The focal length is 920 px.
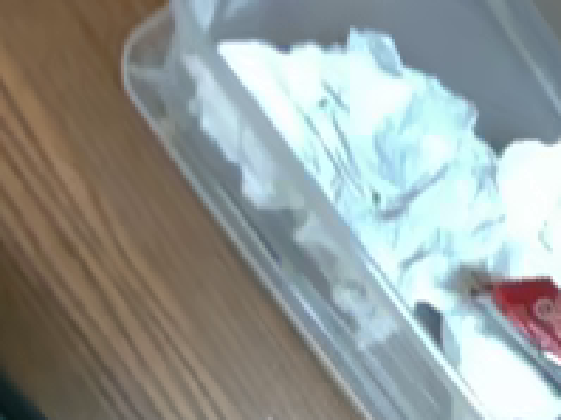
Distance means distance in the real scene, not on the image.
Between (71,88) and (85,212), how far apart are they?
0.161 feet

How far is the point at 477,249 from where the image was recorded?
1.285 feet

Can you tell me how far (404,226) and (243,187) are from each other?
6.8cm

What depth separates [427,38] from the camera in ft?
1.41

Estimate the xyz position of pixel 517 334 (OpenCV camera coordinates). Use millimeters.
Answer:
(104, 54, 388)

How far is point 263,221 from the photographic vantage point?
37.7 cm

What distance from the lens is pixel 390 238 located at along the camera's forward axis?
0.39 m

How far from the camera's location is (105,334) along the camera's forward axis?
0.37 metres

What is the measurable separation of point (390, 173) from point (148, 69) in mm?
106

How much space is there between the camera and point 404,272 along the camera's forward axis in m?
0.39

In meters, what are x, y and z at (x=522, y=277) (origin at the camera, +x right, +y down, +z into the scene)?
(0.099, 0.027, 0.362)

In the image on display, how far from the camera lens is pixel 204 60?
0.958 feet

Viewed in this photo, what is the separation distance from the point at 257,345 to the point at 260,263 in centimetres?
3.4

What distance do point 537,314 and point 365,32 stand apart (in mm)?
141

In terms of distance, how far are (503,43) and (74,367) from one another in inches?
9.69

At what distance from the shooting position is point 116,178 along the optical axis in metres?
0.38

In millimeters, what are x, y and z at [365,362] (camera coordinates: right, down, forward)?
(37, 65, 388)

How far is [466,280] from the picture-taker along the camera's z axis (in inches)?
15.38
